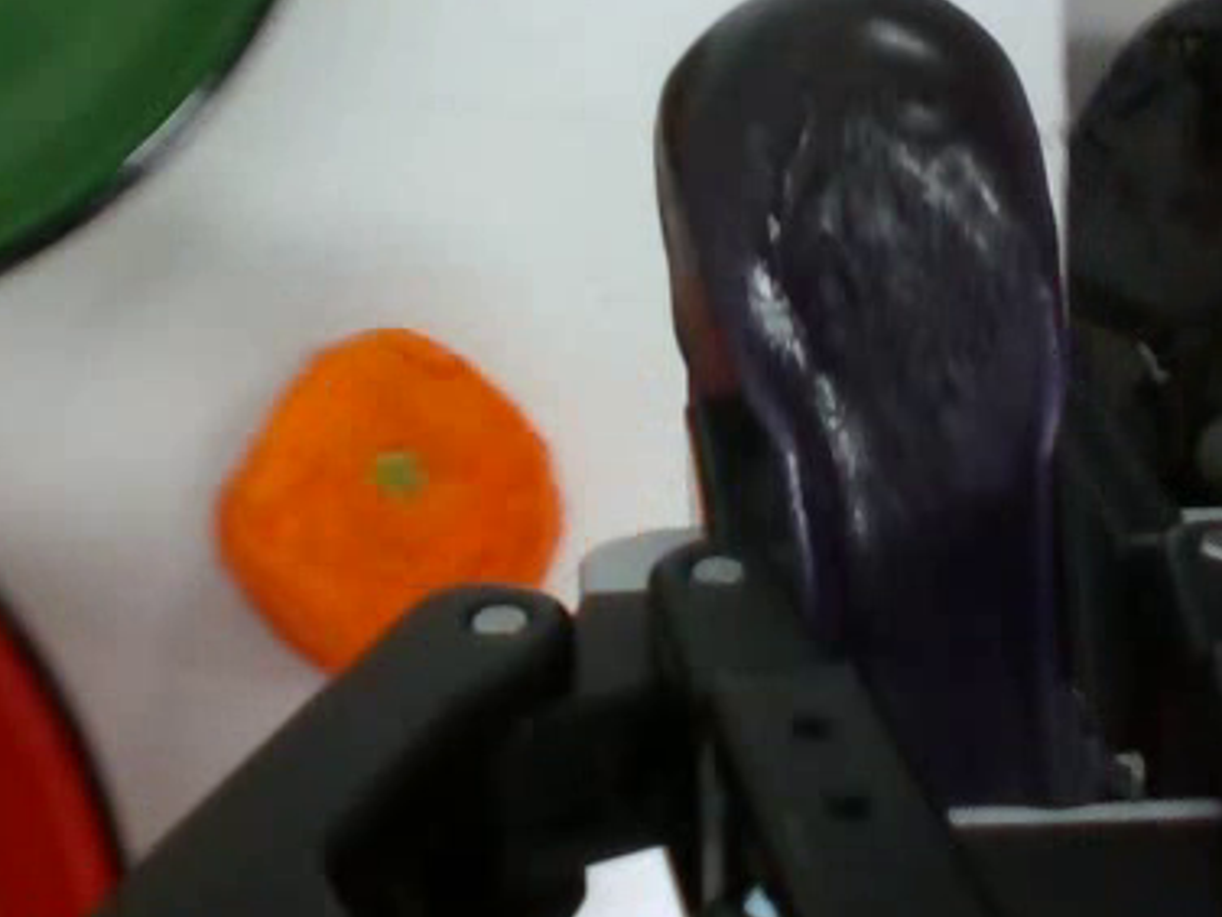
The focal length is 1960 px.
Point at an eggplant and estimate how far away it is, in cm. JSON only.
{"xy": [885, 346], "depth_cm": 18.1}
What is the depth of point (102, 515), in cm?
35.7
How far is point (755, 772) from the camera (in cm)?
11.6
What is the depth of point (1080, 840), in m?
0.12
